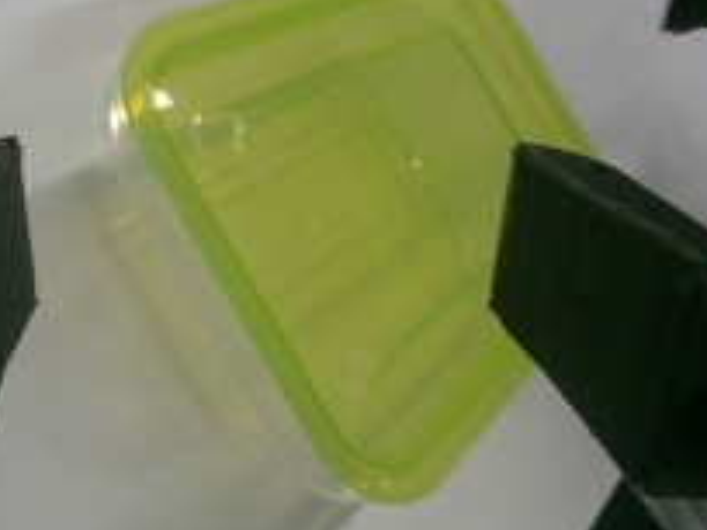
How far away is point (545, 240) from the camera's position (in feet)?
0.347

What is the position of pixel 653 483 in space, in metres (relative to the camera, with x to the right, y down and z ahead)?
(0.031, 0.023, 0.089)

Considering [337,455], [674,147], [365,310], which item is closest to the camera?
[337,455]

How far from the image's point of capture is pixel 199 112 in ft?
0.689

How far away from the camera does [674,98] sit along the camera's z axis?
445mm

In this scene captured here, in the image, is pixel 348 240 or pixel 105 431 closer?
pixel 105 431

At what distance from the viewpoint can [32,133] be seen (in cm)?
17.3

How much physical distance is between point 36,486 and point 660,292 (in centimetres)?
12.5

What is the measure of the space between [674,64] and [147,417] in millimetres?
399

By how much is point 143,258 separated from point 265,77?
0.078 m

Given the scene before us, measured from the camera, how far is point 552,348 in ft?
0.345

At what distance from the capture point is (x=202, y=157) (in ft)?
0.678

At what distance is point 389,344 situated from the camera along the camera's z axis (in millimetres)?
236

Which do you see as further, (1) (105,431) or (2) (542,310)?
(1) (105,431)

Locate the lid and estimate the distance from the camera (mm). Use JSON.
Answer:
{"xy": [348, 202], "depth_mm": 242}

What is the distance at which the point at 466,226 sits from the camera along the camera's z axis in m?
0.281

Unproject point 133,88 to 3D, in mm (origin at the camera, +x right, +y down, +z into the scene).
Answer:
(-42, -34, 138)
